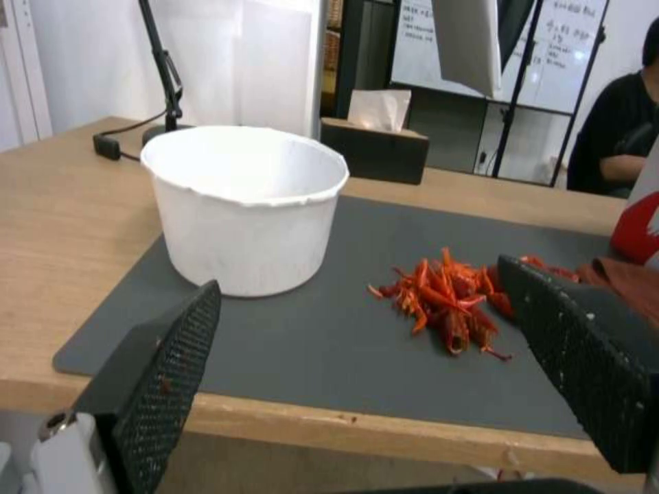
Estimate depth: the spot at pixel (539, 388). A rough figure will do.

The spot at pixel (539, 388) sits about 0.32 m away.

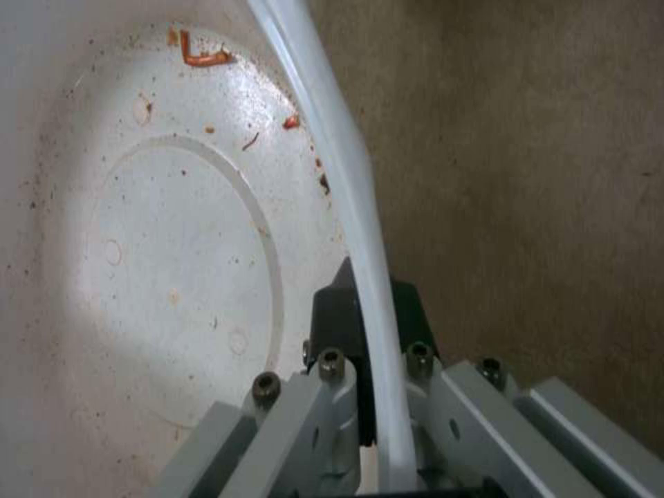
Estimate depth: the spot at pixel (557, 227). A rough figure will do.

The spot at pixel (557, 227) sits about 0.65 m away.

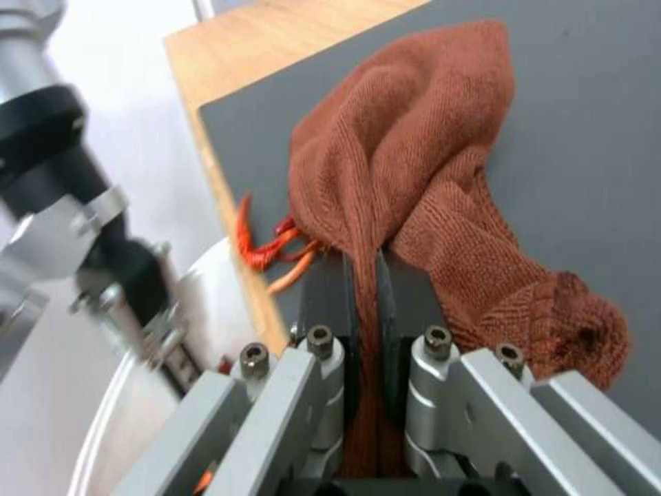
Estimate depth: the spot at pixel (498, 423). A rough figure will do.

The spot at pixel (498, 423) sits about 0.07 m away.

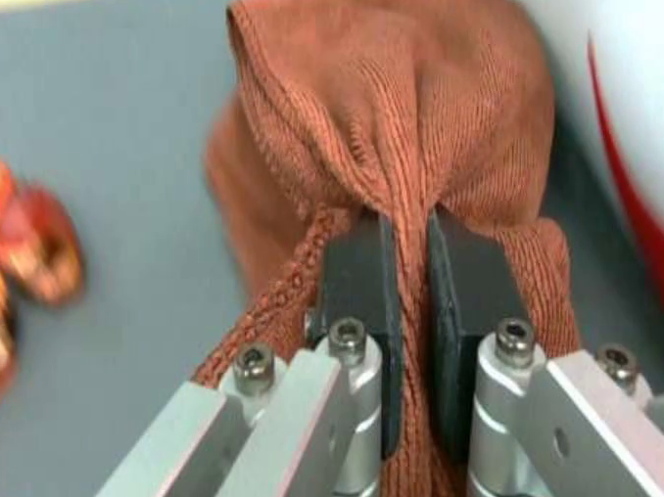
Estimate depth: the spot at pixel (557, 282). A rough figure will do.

The spot at pixel (557, 282) sits about 0.13 m away.

